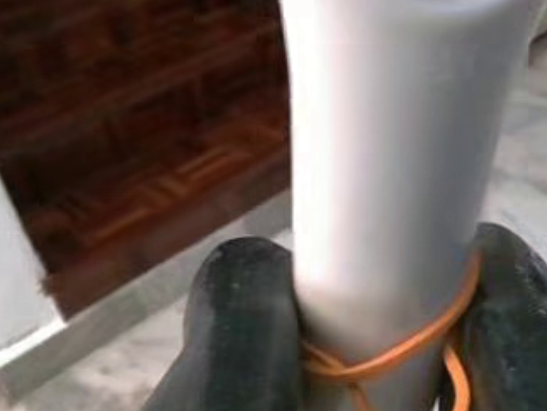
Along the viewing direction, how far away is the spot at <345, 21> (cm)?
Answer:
5.9 cm.
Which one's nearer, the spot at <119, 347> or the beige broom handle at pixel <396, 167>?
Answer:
The beige broom handle at pixel <396, 167>.
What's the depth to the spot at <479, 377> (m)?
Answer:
0.067 m.
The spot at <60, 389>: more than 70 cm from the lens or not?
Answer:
Yes.
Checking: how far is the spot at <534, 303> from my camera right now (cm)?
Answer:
7.2 cm.
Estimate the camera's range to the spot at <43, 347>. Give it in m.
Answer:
1.195 m.
